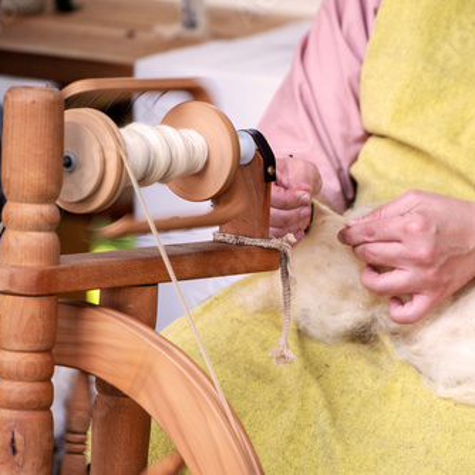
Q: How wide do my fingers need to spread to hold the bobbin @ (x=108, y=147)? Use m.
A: 0.091 m
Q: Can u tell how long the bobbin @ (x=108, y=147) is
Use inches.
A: 6.2 in
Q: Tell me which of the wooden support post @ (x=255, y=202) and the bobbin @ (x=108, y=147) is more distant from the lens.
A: the wooden support post
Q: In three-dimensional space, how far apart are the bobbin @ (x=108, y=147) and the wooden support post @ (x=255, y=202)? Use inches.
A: 7.7 in
